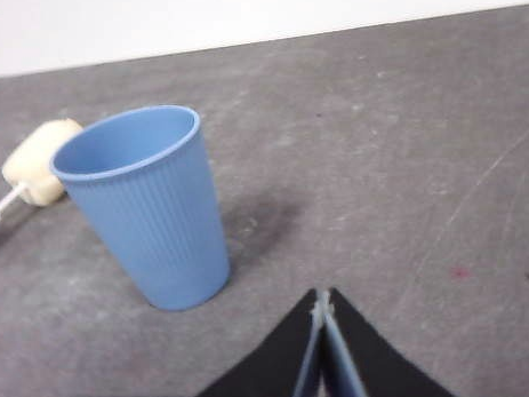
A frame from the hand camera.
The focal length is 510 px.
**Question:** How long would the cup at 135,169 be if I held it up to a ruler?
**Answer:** About 123 mm, I think.

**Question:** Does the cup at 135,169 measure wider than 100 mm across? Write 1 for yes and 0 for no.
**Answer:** 0

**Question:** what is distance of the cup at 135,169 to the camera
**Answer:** 254 mm or so.

